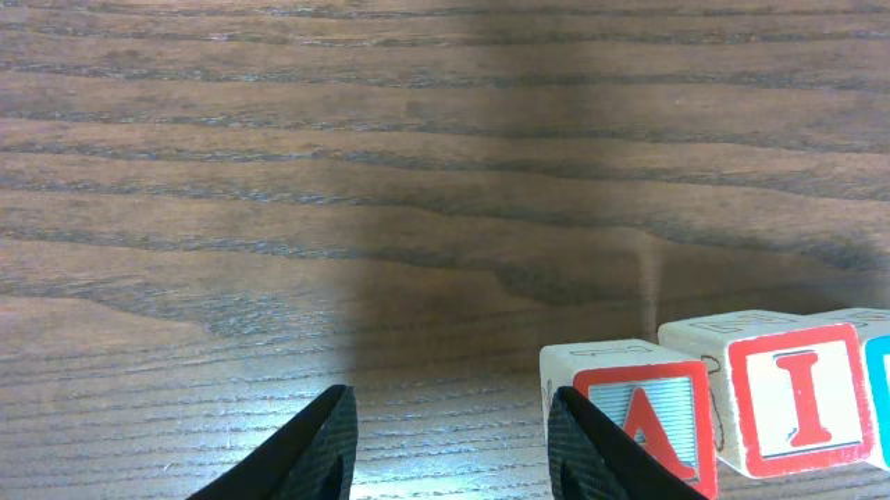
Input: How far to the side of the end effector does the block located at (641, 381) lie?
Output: 1.6 inches right.
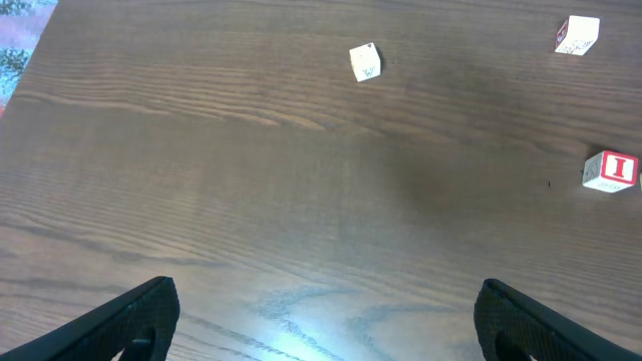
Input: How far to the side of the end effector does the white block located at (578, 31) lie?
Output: 11.2 inches right.
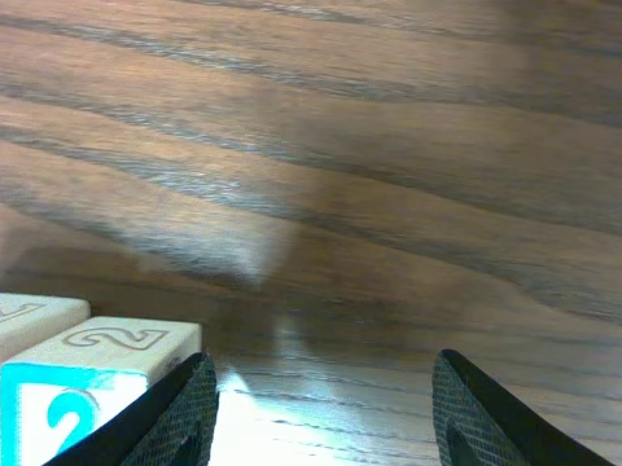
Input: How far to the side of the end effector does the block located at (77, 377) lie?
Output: 1.8 inches left.
